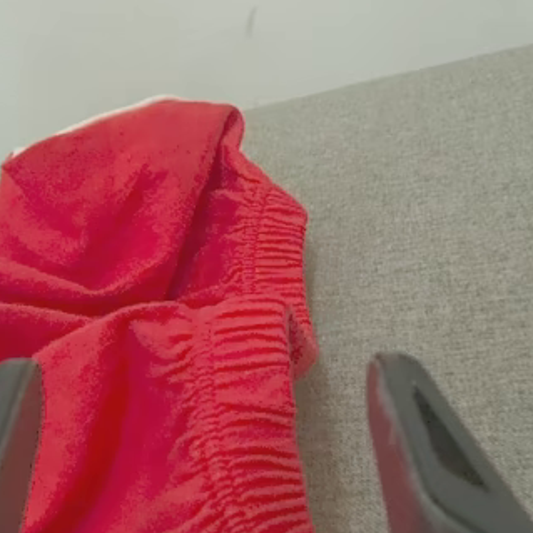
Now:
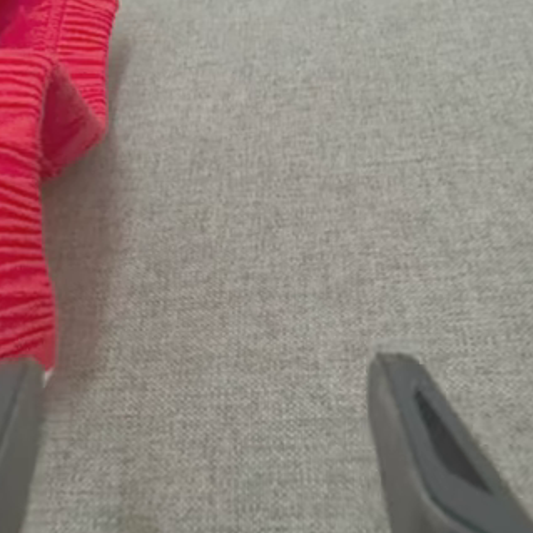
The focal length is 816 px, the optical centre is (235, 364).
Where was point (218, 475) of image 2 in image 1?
out of view
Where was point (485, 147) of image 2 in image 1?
out of view
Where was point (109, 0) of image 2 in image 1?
[300, 215]
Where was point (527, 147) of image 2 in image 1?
out of view
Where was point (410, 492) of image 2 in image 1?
on the gripper
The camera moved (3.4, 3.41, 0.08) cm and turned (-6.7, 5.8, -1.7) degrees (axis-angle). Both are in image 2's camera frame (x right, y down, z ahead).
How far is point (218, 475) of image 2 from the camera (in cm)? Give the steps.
Match in image 1: out of view, so can't triangulate
Estimated depth ≈ 14.5 cm
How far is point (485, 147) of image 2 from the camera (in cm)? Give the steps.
Match in image 1: out of view, so can't triangulate
Estimated depth ≈ 19.1 cm
